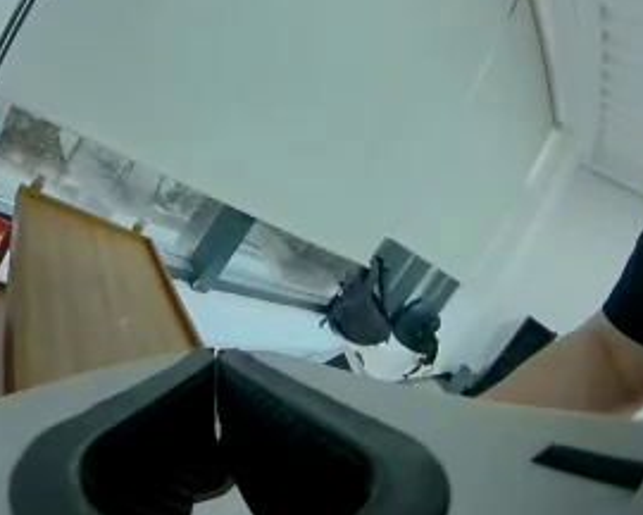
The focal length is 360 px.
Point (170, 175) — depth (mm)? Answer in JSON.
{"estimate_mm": 921}
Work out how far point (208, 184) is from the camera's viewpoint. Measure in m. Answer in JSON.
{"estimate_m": 1.027}
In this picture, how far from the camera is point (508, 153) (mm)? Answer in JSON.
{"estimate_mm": 2563}
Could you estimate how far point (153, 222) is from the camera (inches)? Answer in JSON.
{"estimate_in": 53.1}
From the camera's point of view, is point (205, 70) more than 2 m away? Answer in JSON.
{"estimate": false}
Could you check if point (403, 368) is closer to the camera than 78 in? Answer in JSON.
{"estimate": false}
